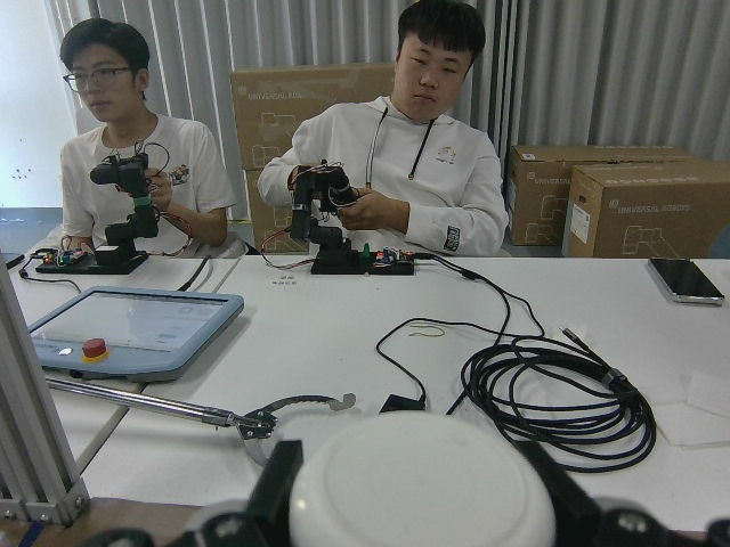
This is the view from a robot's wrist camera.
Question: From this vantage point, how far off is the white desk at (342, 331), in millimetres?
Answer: Maybe 829 mm.

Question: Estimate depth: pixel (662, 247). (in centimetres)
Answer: It's about 247.0 cm away.

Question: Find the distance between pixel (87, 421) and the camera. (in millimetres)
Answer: Close to 651 mm.

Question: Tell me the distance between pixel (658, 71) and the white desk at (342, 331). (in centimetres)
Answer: Roughly 291.2 cm in a straight line.

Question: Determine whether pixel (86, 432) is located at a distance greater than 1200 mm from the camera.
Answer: no

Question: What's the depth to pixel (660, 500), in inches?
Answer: It's roughly 20.7 in from the lens.

